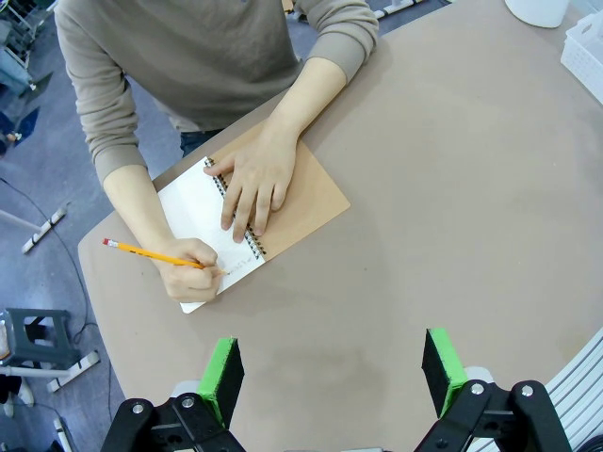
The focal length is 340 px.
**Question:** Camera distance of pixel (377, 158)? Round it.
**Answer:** 47 cm

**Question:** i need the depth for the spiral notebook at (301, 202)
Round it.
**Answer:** 48 cm

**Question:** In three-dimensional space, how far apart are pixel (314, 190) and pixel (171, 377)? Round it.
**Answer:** 35 cm

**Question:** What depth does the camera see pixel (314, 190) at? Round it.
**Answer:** 48 cm

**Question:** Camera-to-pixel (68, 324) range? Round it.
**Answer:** 157 cm

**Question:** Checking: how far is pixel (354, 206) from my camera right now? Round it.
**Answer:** 46 cm

